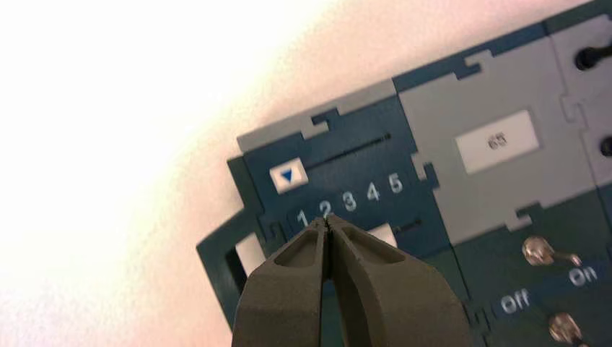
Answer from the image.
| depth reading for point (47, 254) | 26.9 centimetres |
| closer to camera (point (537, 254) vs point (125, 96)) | point (537, 254) |
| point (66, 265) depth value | 27.0 centimetres |
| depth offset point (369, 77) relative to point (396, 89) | 8.5 centimetres |
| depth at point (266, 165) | 18.5 centimetres |
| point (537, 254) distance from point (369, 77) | 18.0 centimetres |
